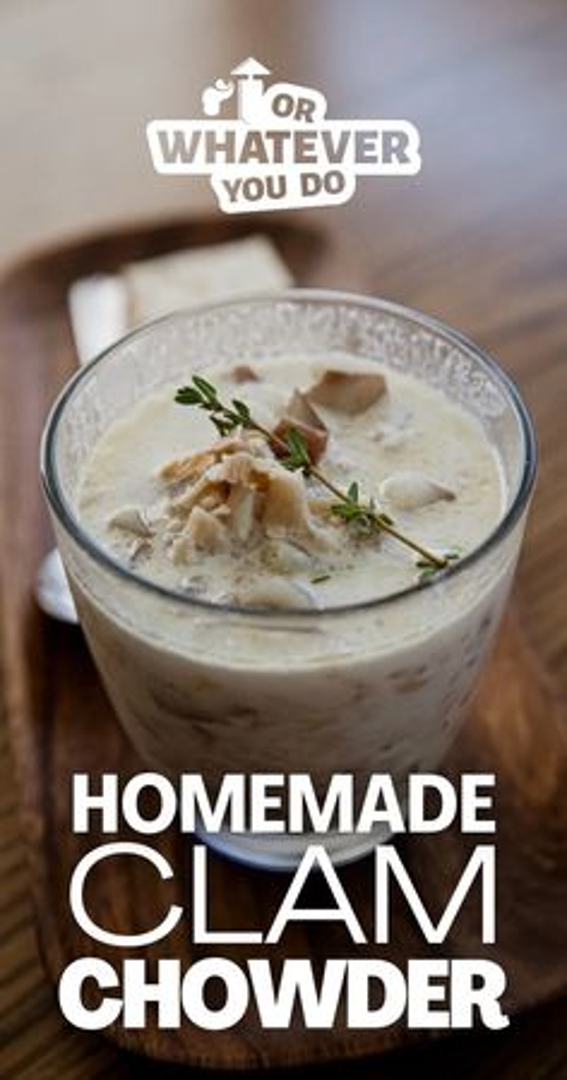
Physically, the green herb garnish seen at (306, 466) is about 0.057 metres in length.
